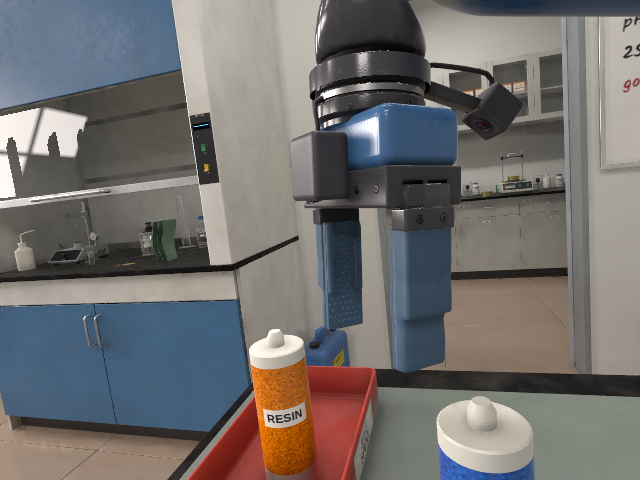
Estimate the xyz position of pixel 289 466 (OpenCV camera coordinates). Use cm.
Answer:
(-2.4, 18.0, 31.0)

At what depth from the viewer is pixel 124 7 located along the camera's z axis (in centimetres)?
147.8

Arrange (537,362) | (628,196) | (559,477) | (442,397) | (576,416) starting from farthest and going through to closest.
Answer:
1. (537,362)
2. (628,196)
3. (442,397)
4. (576,416)
5. (559,477)

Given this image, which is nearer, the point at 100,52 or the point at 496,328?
the point at 100,52

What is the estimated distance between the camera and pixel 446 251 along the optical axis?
7.83 inches

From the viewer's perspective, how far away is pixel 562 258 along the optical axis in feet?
12.344

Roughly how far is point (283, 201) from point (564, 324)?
2133 millimetres

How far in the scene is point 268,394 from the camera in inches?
11.95

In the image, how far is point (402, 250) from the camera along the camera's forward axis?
0.190m

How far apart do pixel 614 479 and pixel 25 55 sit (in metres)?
2.199

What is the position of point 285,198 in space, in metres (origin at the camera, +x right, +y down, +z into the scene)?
(-0.187, -0.225, 2.118)

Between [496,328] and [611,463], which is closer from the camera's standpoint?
[611,463]

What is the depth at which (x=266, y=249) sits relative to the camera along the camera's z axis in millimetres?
1846

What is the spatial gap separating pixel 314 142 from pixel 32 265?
2.383 meters

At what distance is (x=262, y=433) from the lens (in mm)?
316

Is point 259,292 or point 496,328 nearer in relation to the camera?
point 259,292

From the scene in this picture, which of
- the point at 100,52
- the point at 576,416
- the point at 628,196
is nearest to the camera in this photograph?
the point at 576,416

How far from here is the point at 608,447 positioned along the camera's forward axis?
1.104 ft

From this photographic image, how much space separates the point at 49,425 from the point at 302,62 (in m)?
2.378

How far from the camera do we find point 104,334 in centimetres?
179.4

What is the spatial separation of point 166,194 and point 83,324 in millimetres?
889

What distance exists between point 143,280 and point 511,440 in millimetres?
1732

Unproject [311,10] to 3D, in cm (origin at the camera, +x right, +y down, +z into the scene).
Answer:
(-4.5, -121.6, 206.9)
